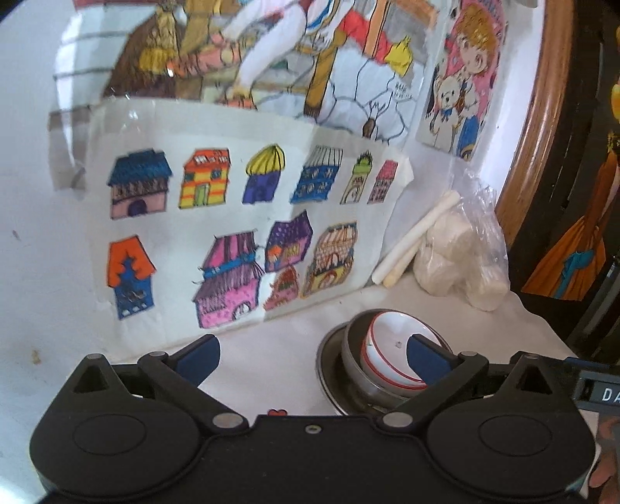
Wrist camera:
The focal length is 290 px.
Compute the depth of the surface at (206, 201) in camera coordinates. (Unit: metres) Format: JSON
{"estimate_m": 0.221}
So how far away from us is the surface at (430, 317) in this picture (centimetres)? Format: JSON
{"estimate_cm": 43.8}
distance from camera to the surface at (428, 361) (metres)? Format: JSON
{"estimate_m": 0.116}
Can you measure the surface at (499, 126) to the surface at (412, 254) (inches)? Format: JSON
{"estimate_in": 15.9}
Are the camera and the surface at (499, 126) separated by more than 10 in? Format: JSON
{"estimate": true}
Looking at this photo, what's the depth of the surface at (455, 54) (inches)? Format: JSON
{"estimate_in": 12.0}
